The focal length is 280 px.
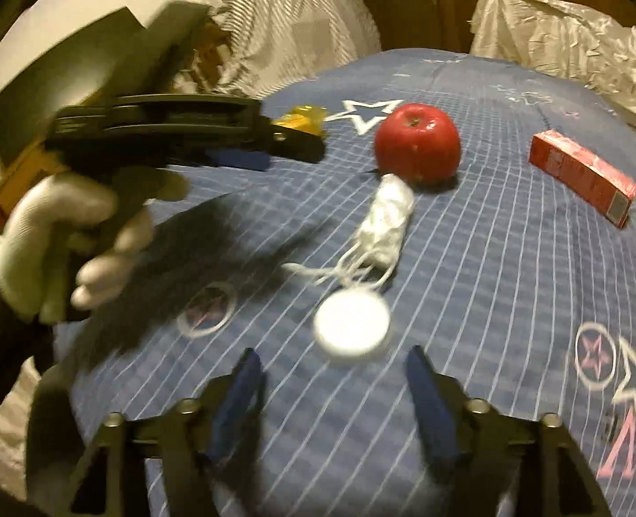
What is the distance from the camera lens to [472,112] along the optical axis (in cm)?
31.6

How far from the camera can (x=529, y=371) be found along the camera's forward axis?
97 millimetres

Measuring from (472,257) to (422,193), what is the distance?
0.251 feet

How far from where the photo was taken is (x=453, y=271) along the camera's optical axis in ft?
0.496

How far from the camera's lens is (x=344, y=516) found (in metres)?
0.075

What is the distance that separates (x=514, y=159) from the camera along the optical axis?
0.737 ft

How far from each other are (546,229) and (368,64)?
2.460ft

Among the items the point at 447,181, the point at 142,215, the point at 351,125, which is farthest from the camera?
the point at 351,125

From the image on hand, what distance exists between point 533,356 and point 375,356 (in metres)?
0.085

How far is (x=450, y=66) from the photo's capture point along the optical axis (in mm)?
555

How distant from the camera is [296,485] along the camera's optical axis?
0.290 feet

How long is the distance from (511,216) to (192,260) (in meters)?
0.256

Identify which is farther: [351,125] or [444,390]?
[351,125]

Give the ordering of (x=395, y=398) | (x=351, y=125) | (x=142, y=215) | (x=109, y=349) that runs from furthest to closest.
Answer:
(x=351, y=125) > (x=109, y=349) > (x=142, y=215) > (x=395, y=398)

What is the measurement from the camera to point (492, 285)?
139mm

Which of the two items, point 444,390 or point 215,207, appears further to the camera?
point 215,207

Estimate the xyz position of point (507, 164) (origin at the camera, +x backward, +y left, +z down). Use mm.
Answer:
(-221, -190, -102)

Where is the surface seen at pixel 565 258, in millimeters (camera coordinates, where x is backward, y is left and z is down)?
(-135, -173, -5)

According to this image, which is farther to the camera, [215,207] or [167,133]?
[215,207]

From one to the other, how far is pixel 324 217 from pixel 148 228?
0.125m

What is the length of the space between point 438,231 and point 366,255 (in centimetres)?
5.9

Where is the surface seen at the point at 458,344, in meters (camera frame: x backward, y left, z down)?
(-0.119, -0.069, 0.042)

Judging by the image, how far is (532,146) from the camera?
0.677ft
